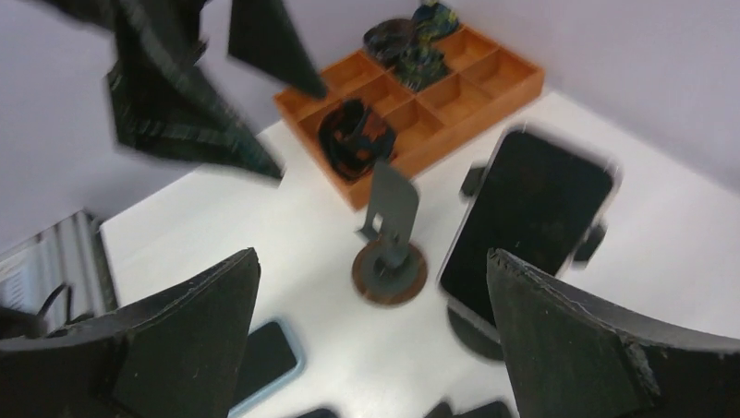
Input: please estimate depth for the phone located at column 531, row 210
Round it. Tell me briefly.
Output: 10 in, roughly.
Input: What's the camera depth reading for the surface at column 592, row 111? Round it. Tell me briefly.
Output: Roughly 23 in from the viewpoint.
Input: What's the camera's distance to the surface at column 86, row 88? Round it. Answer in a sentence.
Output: I'd estimate 22 in.
